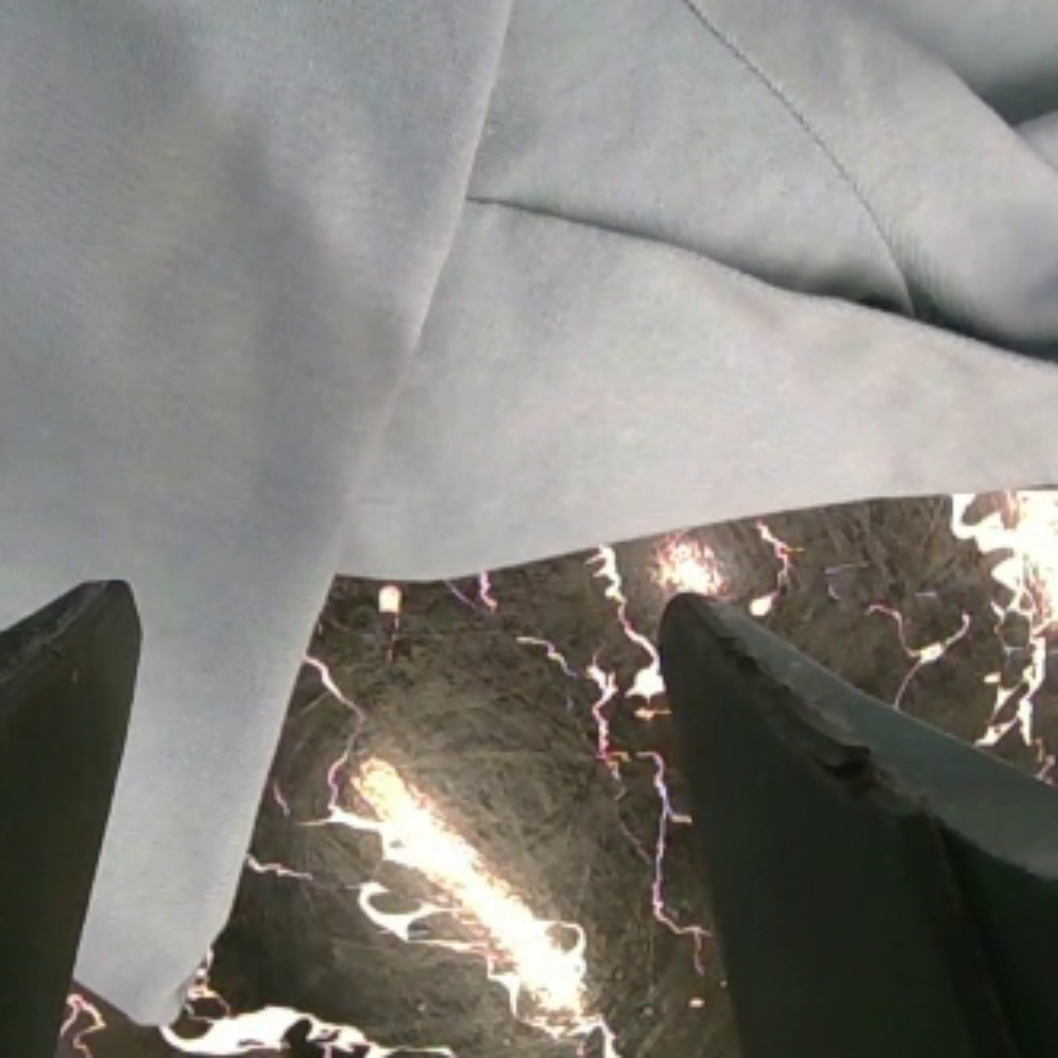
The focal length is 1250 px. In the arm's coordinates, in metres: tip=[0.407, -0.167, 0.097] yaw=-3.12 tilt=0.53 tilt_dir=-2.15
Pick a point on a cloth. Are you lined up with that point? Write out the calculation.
Cloth: pixel (23, 186)
Spot straight below the gripper: (309, 464)
Error right in the picture ≈ -0.036 m
Error up in the picture ≈ 0.040 m
Picture right, in the arm's axes = (cos(yaw), sin(yaw)) = (cos(-3.12), sin(-3.12)) = (-1.000, -0.022)
Picture up, in the arm's axes = (-sin(yaw), cos(yaw)) = (0.022, -1.000)
Move = error right × picture right + error up × picture up = -0.036 × (-1.000, -0.022) + 0.040 × (0.022, -1.000) = (0.037, -0.039) m
New position = tip + move = (0.407, -0.167) + (0.037, -0.039) = (0.444, -0.206) m
Length of the move = √(0.037² + (-0.039)²) = 0.054 m
Lined up (within 0.02 m)? 0.054 ≥ 0.02, so no
